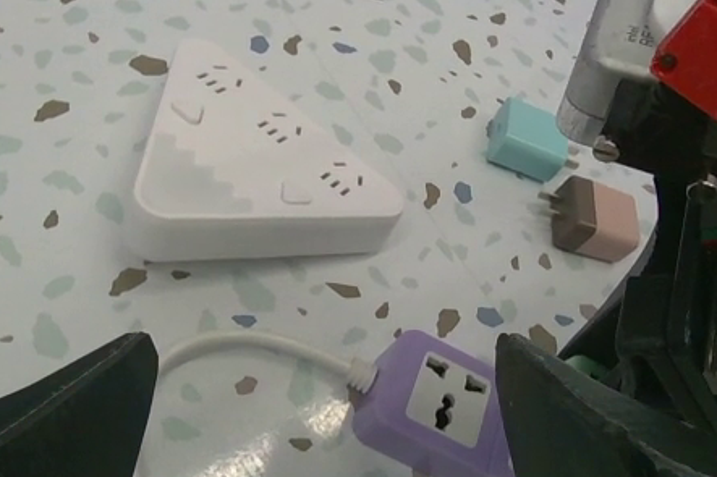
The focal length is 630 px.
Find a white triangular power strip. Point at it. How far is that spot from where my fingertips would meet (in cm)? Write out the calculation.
Where the fingertips would meet: at (323, 348), depth ≈ 14.8 cm
White triangular power strip: at (241, 178), depth ≈ 28.8 cm
Ahead = object depth - fingertip depth = 28.8 - 14.8 = 14.0 cm
Right of the fingertips ≈ -4.5 cm
Down from the fingertips ≈ -5.4 cm
Straight-line distance = √(ahead² + right² + down²) = √(14.0² + (-4.5)² + (-5.4)²) = 15.7 cm
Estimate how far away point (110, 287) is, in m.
0.288
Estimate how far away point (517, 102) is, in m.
0.398
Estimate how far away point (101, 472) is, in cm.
11.5
